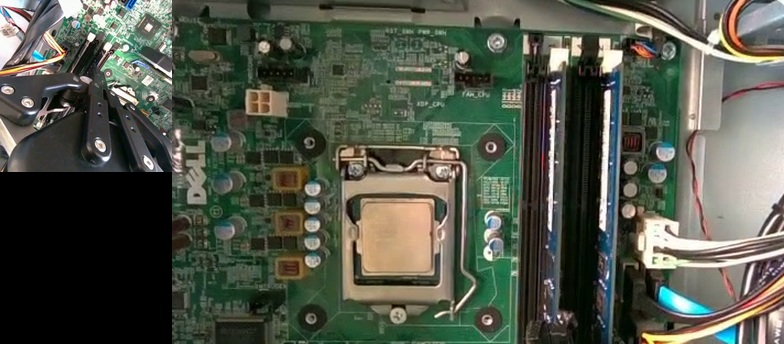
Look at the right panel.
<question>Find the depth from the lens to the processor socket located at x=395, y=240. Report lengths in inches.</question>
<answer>7.1in</answer>
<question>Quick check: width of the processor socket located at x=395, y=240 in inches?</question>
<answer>1.2in</answer>
